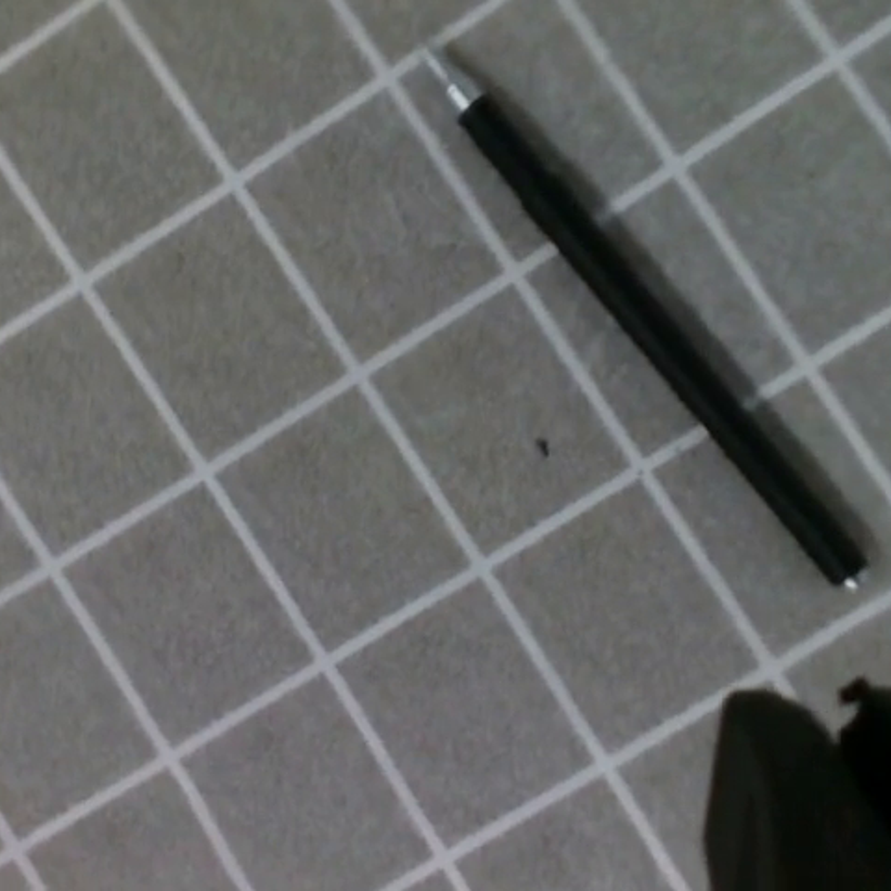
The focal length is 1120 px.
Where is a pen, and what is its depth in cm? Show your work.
Location: (552, 205)
Endpoints: (430, 54), (857, 582)
Span in the image = √((857 − 430)² + (582 − 54)²) = 679 px
Physical span ≈ 15.1 cm
Distance from the camera = focal length × physical span / span in the image = 1120 × 15.1 / 679 = 24.9 cm
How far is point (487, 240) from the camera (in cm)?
25.3
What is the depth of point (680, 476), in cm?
25.1
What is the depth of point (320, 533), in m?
0.25
